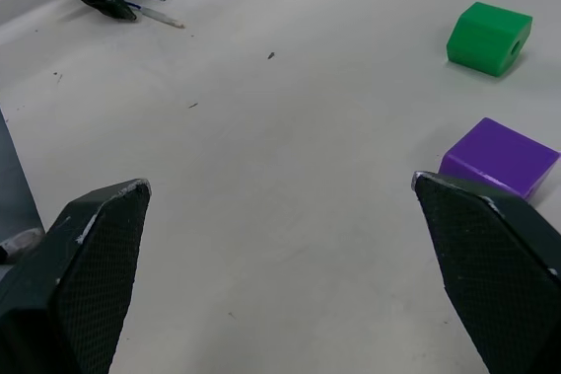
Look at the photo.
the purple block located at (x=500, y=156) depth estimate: 5 in
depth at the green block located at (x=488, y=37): 7 in
